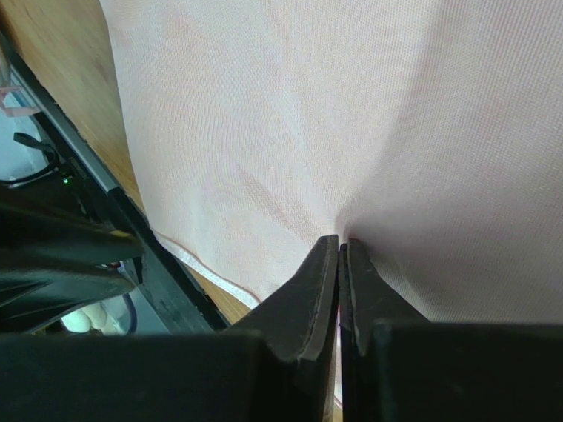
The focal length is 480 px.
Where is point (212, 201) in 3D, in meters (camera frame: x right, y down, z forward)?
(-0.031, -0.005, 0.223)

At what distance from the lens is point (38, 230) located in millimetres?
246

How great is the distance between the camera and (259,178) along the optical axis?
181 mm

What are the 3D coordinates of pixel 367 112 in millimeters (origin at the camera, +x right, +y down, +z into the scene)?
(22, -25, 119)

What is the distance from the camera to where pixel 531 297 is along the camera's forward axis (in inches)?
4.04

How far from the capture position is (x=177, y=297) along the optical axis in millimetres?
394

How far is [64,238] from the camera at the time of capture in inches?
9.85

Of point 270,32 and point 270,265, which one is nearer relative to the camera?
point 270,32

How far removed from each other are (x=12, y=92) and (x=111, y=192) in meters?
0.181

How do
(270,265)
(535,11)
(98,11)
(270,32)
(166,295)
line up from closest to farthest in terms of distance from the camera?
1. (535,11)
2. (270,32)
3. (270,265)
4. (98,11)
5. (166,295)

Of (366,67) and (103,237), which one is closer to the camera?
(366,67)

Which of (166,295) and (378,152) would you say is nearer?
(378,152)

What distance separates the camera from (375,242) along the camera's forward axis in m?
0.140

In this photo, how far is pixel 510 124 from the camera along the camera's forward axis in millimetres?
87

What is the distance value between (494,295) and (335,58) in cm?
7.1

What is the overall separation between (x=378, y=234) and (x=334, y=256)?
19mm

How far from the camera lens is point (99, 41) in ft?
0.870

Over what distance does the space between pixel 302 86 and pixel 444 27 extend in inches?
2.10

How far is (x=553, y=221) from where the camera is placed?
0.089 metres

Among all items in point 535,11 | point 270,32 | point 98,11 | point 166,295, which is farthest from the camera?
point 166,295

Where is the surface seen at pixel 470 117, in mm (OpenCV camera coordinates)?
(39, -19, 94)

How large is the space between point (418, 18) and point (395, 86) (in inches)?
0.69

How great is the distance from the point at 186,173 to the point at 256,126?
0.074m
